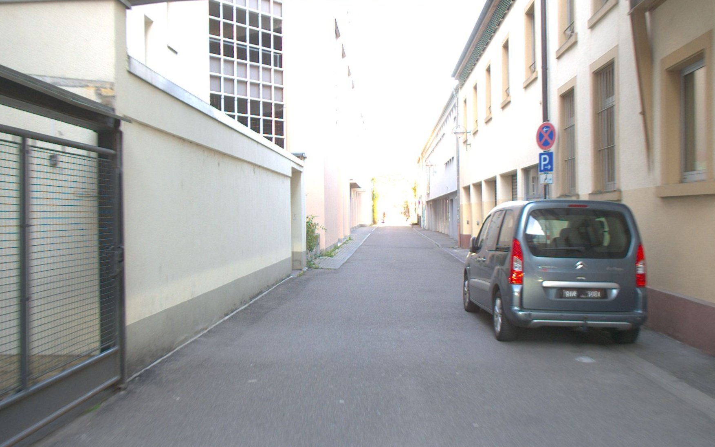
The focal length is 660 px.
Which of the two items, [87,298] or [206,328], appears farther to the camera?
[206,328]

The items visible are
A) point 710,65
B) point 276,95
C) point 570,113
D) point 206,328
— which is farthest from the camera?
point 276,95

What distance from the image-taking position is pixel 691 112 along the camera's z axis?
8592mm

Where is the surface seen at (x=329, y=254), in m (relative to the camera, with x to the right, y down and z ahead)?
(-1.03, 1.09, 24.34)

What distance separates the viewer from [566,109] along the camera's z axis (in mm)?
13864

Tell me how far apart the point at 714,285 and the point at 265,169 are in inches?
330

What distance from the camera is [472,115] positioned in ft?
92.3

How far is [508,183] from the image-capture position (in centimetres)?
2158

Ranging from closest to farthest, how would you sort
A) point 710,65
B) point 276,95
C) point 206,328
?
point 710,65, point 206,328, point 276,95

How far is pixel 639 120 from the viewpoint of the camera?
9765mm

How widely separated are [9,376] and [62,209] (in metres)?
1.52

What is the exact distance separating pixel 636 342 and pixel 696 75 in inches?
133

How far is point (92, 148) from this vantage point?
5.94 m

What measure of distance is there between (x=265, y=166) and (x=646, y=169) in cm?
703

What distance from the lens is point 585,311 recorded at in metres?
7.93

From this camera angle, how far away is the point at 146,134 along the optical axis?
6.73 meters

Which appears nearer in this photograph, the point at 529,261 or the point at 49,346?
the point at 49,346

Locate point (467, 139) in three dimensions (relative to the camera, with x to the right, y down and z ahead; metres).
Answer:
(4.94, -3.59, 29.58)

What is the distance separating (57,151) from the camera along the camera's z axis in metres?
4.87

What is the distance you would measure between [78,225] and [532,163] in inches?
517

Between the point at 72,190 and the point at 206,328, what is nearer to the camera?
the point at 72,190

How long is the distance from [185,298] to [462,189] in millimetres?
25320

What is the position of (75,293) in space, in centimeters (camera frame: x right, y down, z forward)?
(-255, 61, 595)
